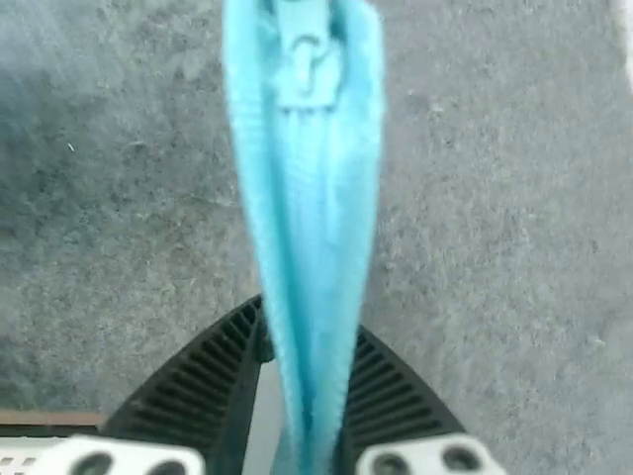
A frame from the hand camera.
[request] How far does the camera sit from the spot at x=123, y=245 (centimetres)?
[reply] I'd estimate 26.6 cm.
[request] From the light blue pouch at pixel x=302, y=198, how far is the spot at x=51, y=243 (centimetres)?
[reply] About 21.6 cm.
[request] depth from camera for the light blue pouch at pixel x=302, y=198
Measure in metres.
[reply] 0.099 m from the camera.
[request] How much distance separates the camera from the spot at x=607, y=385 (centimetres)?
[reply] About 40.9 cm.
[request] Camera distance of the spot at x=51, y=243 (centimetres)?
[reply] Roughly 25.4 cm from the viewpoint.
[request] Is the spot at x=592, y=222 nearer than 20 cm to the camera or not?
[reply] no
